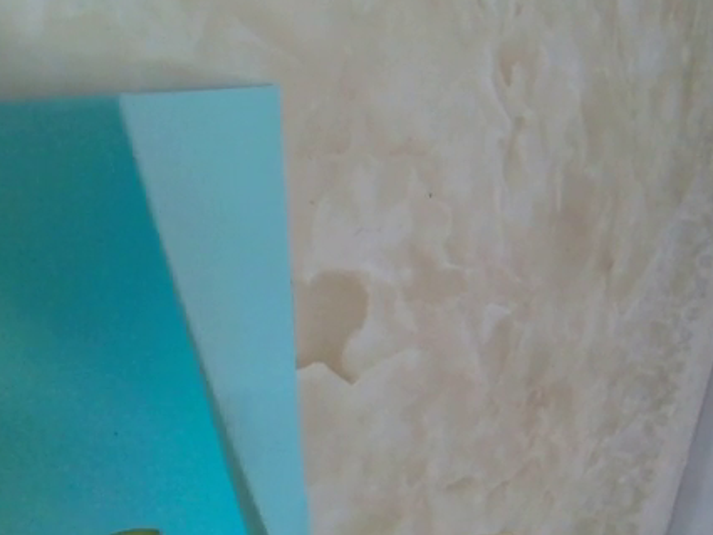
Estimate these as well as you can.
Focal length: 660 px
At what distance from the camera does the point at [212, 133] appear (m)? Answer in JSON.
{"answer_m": 0.126}
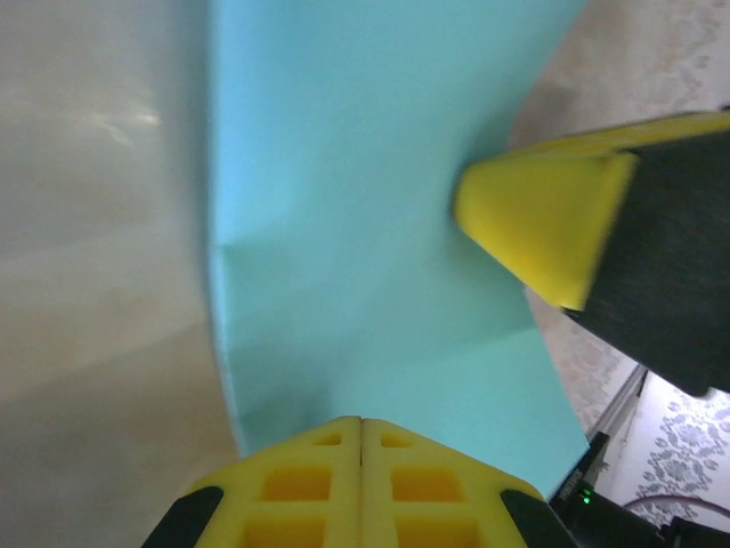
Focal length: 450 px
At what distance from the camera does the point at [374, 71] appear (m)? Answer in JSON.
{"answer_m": 0.082}
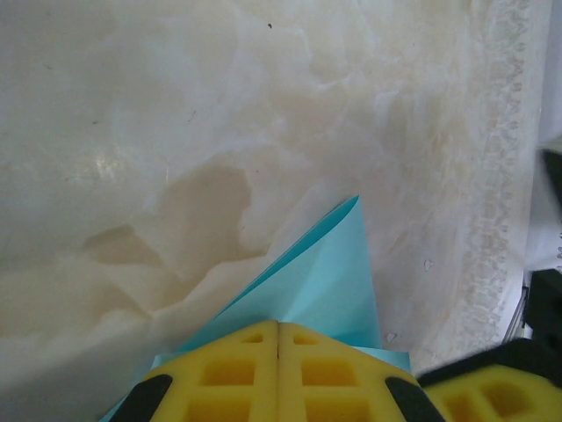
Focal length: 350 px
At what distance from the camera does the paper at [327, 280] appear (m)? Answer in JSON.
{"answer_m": 0.113}
